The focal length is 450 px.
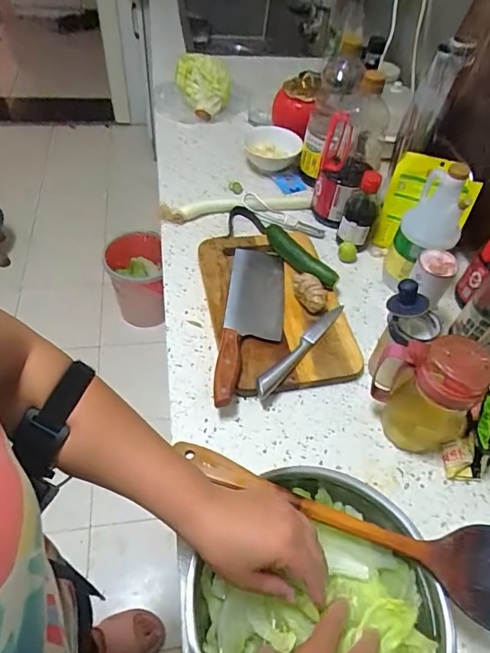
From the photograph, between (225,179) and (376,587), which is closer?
(376,587)

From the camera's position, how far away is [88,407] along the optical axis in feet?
1.229

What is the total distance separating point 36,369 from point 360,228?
22.97 inches

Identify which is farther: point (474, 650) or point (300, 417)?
point (300, 417)

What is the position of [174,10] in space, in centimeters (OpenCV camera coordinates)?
(-24.0, -107.9, 153.0)

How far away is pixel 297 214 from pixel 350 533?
587mm

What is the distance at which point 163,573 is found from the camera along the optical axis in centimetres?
118.6

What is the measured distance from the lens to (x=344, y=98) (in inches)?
30.41

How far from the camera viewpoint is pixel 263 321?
0.661 m

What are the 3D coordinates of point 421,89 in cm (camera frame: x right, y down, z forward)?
(27.5, -37.1, 70.0)

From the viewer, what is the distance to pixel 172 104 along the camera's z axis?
101.1 centimetres

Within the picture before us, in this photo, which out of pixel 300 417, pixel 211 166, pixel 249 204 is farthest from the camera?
pixel 211 166

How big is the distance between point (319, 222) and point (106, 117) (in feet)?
6.306

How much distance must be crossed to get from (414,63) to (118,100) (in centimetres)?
178.5

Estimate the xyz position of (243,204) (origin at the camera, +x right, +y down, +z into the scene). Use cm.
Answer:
(-0.3, -22.9, 83.8)

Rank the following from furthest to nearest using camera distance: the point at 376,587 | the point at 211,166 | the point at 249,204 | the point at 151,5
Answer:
1. the point at 151,5
2. the point at 211,166
3. the point at 249,204
4. the point at 376,587

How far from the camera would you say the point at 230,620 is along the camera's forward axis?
410 mm

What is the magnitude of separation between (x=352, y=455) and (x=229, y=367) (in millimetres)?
193

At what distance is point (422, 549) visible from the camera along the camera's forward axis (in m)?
0.429

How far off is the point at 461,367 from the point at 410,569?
0.693 feet

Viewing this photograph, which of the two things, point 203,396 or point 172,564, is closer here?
point 203,396

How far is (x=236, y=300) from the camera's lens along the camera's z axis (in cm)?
68.2

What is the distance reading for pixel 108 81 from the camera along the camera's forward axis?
90.53 inches
